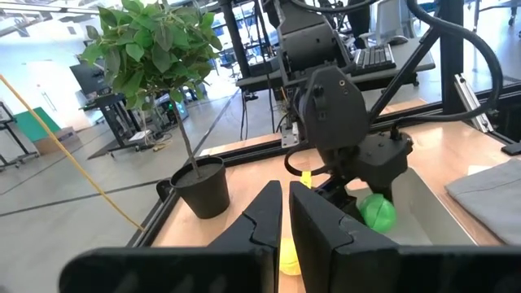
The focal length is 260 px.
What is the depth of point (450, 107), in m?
0.652
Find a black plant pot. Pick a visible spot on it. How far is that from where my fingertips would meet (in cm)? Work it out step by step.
Where the fingertips would meet: pixel (287, 195), depth ≈ 11.0 cm
Black plant pot: pixel (203, 191), depth ≈ 52.2 cm
Ahead = object depth - fingertip depth = 52.2 - 11.0 = 41.2 cm
Right of the fingertips ≈ -12.6 cm
Down from the fingertips ≈ 6.5 cm
Total distance = √(ahead² + right² + down²) = √(41.2² + (-12.6)² + 6.5²) = 43.6 cm
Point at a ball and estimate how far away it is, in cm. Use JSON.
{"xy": [377, 207], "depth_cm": 34.3}
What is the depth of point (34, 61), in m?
4.901
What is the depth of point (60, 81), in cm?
520.4
